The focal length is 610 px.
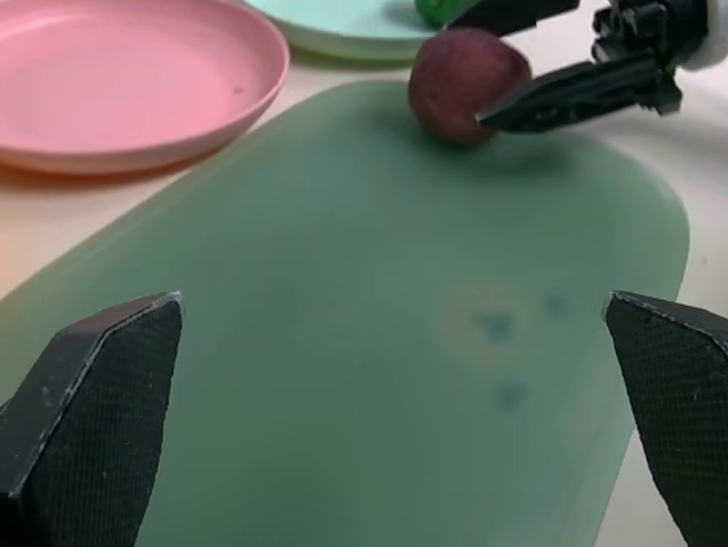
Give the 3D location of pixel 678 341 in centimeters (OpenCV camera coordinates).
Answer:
(4.2, 0.9, 8.4)

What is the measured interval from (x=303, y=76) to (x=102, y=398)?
324 millimetres

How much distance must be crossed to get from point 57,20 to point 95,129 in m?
0.116

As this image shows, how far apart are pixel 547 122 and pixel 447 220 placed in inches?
2.61

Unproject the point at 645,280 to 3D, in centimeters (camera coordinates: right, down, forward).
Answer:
(11.9, 0.3, 26.1)

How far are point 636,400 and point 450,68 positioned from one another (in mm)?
221

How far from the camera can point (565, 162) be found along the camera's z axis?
318mm

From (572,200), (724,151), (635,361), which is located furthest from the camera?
(724,151)

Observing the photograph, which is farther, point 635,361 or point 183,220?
point 183,220

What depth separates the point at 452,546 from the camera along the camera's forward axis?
0.574 feet

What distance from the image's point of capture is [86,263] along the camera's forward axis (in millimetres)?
237

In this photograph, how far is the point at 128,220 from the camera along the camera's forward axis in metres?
0.258

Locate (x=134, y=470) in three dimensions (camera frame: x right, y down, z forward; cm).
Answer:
(-3.0, 2.6, 7.9)

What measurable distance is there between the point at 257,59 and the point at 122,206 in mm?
138

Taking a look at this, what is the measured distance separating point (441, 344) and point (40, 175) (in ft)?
0.650

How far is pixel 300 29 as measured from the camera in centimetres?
36.0

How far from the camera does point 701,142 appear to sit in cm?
35.1

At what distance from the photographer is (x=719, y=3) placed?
26.1 centimetres

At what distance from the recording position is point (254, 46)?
1.178 feet

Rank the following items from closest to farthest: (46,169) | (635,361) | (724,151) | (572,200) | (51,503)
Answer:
(51,503), (635,361), (46,169), (572,200), (724,151)

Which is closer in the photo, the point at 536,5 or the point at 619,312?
the point at 619,312

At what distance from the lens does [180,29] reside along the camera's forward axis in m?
0.377

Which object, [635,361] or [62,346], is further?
[635,361]
